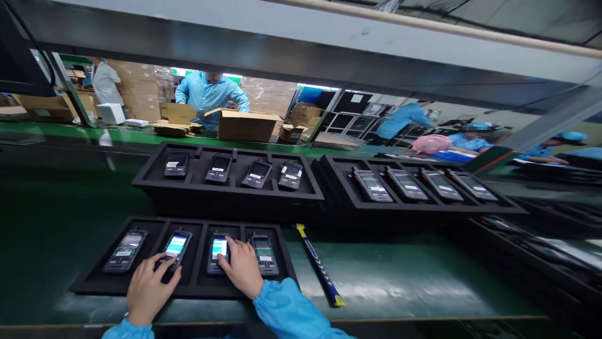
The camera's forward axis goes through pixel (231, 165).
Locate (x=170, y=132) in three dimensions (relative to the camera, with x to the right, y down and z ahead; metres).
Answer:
(-0.527, -0.382, 1.290)

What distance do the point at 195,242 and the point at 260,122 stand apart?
1.136m

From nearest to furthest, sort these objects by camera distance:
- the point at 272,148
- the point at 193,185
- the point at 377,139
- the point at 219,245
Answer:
the point at 193,185 → the point at 219,245 → the point at 272,148 → the point at 377,139

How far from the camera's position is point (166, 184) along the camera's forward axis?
370 mm

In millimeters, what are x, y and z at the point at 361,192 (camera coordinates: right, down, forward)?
(355, 94, 404)

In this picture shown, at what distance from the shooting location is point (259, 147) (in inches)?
58.56

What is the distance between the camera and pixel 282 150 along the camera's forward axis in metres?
1.566

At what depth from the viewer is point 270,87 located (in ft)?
10.114

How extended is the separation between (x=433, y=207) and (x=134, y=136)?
1945mm

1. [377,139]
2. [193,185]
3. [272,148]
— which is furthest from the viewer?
[377,139]

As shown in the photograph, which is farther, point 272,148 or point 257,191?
point 272,148

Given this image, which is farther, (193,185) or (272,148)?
(272,148)

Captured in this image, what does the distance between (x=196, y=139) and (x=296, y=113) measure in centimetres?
361.9

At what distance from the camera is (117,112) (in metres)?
1.401

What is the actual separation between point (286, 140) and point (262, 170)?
126.8cm

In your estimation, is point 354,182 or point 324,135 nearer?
point 354,182

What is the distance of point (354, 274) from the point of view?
417mm

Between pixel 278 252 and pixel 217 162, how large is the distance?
0.377 m

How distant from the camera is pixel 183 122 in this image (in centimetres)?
137.3

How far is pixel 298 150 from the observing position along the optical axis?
1.495 meters

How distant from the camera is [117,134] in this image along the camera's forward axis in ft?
4.978

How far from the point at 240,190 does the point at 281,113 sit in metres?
3.531

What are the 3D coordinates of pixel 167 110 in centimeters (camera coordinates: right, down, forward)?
(-58.8, -67.9, 138.3)
